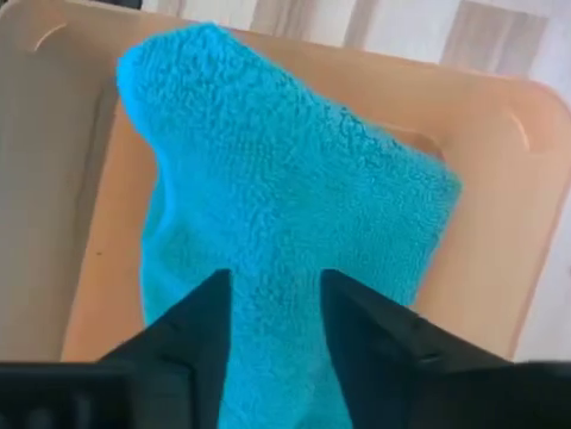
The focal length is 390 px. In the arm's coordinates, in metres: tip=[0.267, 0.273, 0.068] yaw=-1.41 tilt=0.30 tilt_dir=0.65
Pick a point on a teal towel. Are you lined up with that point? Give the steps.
Teal towel: pixel (273, 204)
Where the gripper would land: (285, 240)
Offset right in the picture ≈ -0.001 m
Offset up in the picture ≈ 0.023 m
Picture right, in the arm's axes = (cos(yaw), sin(yaw)) = (cos(-1.41), sin(-1.41)) = (0.160, -0.987)
Picture up, in the arm's axes = (-sin(yaw), cos(yaw)) = (0.987, 0.160)
Move = offset right * picture right + offset up * picture up = -0.001 * (0.160, -0.987) + 0.023 * (0.987, 0.160) = (0.023, 0.005) m
Goal = tip + move = (0.267, 0.273) + (0.023, 0.005) = (0.290, 0.278) m
Distance to move = sqrt(0.023^2 + 0.005^2) = 0.024 m
Lined up (within 0.02 m)? 0.024 >= 0.02, so no
